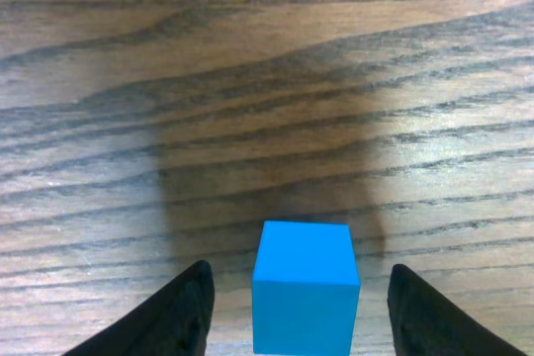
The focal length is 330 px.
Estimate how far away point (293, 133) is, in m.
0.087
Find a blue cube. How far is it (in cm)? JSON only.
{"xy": [308, 285], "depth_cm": 7.5}
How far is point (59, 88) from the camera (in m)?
0.082
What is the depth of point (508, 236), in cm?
9.9
